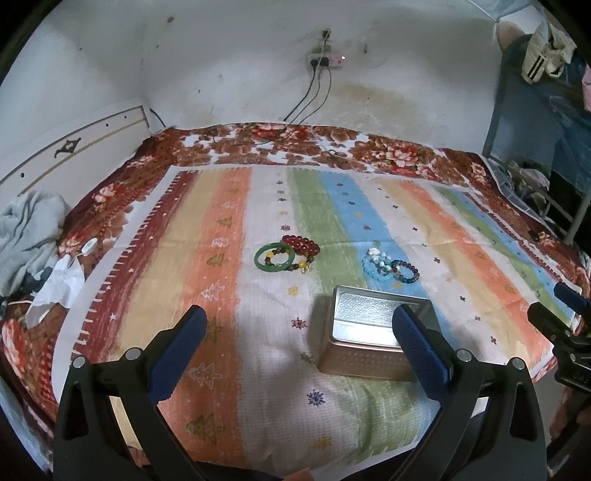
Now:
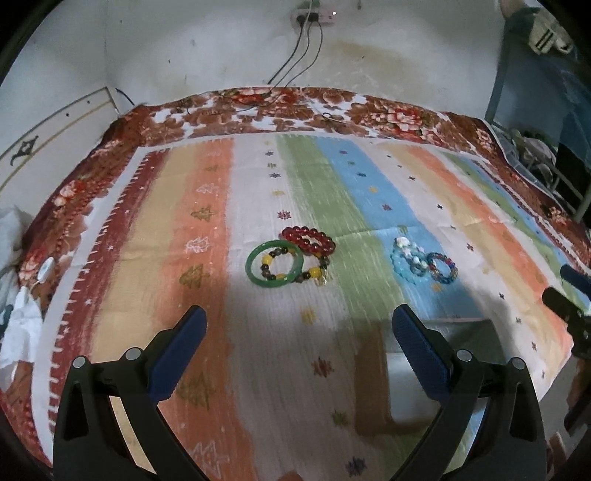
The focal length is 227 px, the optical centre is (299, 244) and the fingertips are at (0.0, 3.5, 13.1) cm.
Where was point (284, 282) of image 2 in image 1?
[279, 269]
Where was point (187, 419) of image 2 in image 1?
[198, 347]
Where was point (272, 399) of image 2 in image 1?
[260, 338]
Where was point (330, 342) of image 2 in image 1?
[306, 308]
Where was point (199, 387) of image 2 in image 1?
[211, 327]
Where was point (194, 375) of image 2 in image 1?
[208, 319]
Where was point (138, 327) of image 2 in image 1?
[172, 289]
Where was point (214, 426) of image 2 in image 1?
[216, 353]
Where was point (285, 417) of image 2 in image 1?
[267, 350]
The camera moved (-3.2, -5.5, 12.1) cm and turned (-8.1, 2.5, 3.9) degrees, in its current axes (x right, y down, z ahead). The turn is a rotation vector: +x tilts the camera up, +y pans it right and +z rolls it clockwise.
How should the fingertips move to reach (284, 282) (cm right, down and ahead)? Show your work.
Match in image 1: (279, 269)
Lens distortion: small
With the camera's turn undone = (279, 269) rotated by (8.1, -2.5, -3.9) degrees = (270, 239)
Parallax in y = 239 - 282 = -43 px
Pixels from centre = 239 - 244 = -5 px
Depth = (focal length · move down - pixels from centre · move ahead) / parallax = (227 · (-5.5) - (-5) · 12.1) / (-43) = (-1248.5 - (-60.5)) / (-43) = -1188 / (-43) = 27.6 cm
Right of the camera = (x - centre x) · depth / focal length = (284 - 299) · 27.6 / 227 = -1.8 cm
Down from the camera = (y - centre y) · depth / focal length = (282 - 244) · 27.6 / 227 = 4.6 cm
From the fingertips = (right, down, depth) - fingertips = (-1.8, 4.6, 27.6) - (0.0, 3.5, 13.1) = (-1.8, 1.1, 14.5) cm
If I closed now, would that point be between the fingertips? no
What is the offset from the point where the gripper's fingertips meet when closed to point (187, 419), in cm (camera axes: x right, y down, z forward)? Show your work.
Match in image 1: (198, 347)
Lens distortion: too large to triangulate
Depth ≈ 14.4 cm
Right of the camera ≈ -10.4 cm
Down from the camera ≈ 16.2 cm
From the fingertips = (right, down, depth) - fingertips = (-10.4, 16.2, 14.4) - (0.0, 3.5, 13.1) = (-10.4, 12.7, 1.3) cm
If I closed now, would that point be between the fingertips? no
